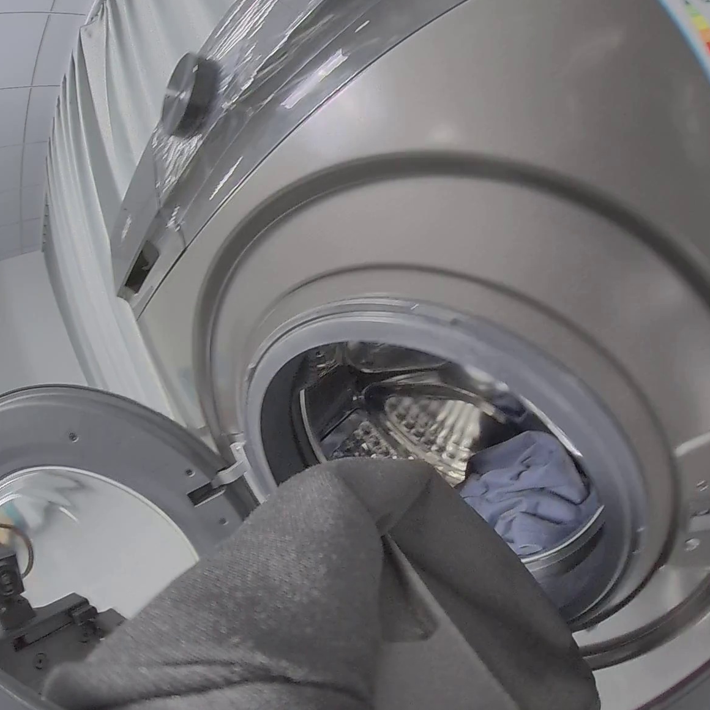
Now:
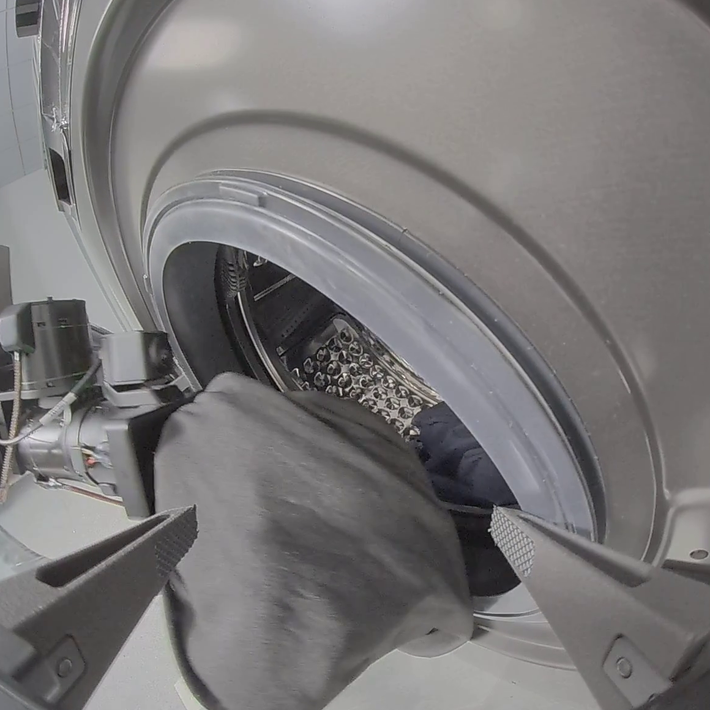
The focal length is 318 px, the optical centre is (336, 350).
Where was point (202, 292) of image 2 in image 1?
[287, 384]
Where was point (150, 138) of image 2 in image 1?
[316, 259]
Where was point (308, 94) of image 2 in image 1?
[489, 267]
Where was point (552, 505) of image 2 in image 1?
[616, 474]
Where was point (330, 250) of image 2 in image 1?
[495, 349]
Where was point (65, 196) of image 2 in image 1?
[134, 285]
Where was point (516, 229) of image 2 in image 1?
[588, 336]
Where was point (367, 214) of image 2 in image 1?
[515, 330]
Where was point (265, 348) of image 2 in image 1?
[315, 439]
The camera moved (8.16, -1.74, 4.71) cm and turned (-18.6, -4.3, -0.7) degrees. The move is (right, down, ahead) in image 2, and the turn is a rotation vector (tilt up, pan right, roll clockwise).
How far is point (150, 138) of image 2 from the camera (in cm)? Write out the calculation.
In image 1: (316, 259)
Lens distortion: too large to triangulate
Depth ~ 10.8 cm
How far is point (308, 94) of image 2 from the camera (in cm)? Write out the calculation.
In image 1: (489, 267)
Lens distortion: too large to triangulate
Depth ~ 5.7 cm
